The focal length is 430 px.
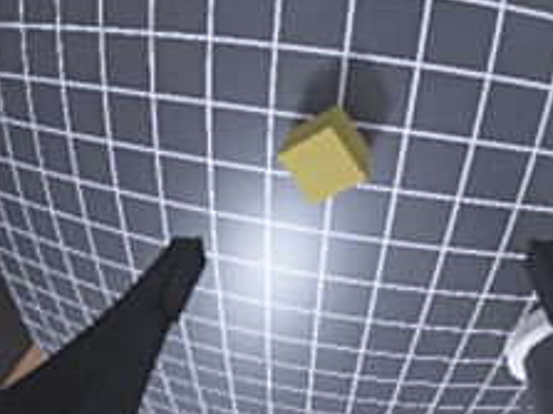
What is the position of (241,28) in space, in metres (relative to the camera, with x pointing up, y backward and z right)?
(0.099, -0.228, -0.022)

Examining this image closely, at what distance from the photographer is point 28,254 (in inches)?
16.00

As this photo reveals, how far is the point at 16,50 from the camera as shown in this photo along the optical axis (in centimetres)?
27.9

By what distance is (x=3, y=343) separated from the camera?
621mm

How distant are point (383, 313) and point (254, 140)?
0.542 feet

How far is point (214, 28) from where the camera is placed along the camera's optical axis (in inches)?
9.13

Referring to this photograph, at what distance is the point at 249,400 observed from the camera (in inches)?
17.22

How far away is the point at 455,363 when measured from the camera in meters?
0.34

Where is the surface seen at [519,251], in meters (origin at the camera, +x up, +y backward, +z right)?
(-0.036, -0.261, 0.164)

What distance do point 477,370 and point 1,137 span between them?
0.47 m

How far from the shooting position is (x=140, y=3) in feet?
0.77

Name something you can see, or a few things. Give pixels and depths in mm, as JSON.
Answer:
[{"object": "cube", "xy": [326, 154], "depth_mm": 218}]

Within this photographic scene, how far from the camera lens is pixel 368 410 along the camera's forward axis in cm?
40.2
